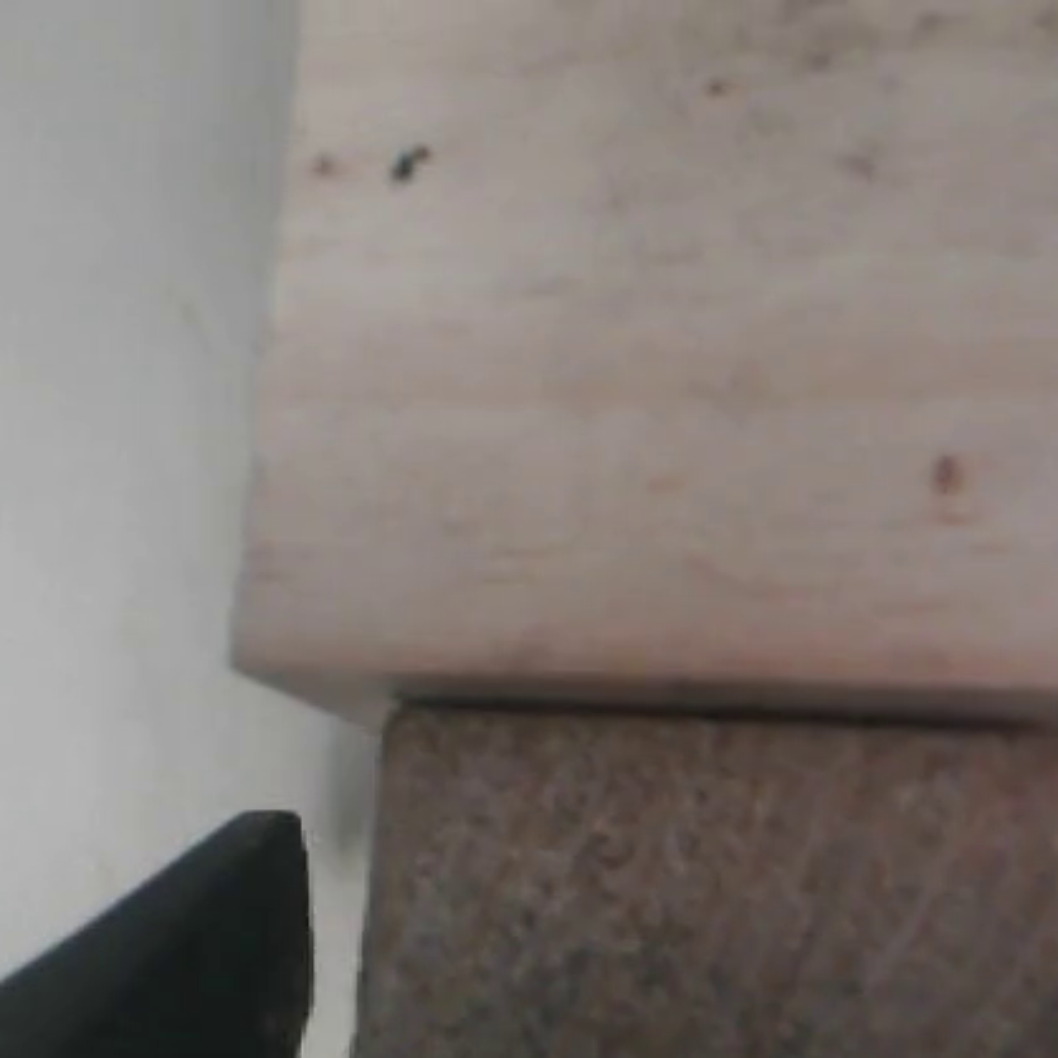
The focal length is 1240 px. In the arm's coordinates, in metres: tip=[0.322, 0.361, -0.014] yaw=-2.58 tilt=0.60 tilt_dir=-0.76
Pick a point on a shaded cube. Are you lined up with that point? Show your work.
Shaded cube: at (712, 988)
Going straight down, the gripper lands at: (698, 909)
Error right in the picture: about 0.008 m
Error up in the picture: about -0.001 m
Picture right, in the arm's axes = (cos(yaw), sin(yaw)) = (cos(-2.58), sin(-2.58)) = (-0.846, -0.533)
Picture up, in the arm's axes = (-sin(yaw), cos(yaw)) = (0.533, -0.846)
Move = error right * picture right + error up * picture up = 0.008 * (-0.846, -0.533) + (-0.001) * (0.533, -0.846) = (-0.007, -0.003) m
Target = tip + move = (0.322, 0.361) + (-0.007, -0.003) = (0.315, 0.358) m
Distance to move = sqrt((-0.007)^2 + (-0.003)^2) = 0.008 m
Lined up (within 0.02 m)? 0.008 < 0.02, so yes
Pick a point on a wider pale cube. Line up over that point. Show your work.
Wider pale cube: at (712, 380)
Going straight down, the gripper lands at: (698, 909)
Error right in the picture: about 0.008 m
Error up in the picture: about 0.033 m
Picture right, in the arm's axes = (cos(yaw), sin(yaw)) = (cos(-2.58), sin(-2.58)) = (-0.846, -0.533)
Picture up, in the arm's axes = (-sin(yaw), cos(yaw)) = (0.533, -0.846)
Move = error right * picture right + error up * picture up = 0.008 * (-0.846, -0.533) + 0.033 * (0.533, -0.846) = (0.011, -0.032) m
Target = tip + move = (0.322, 0.361) + (0.011, -0.032) = (0.333, 0.329) m
Distance to move = sqrt(0.011^2 + (-0.032)^2) = 0.034 m
Lined up already (within 0.02 m)? 0.034 >= 0.02, so no
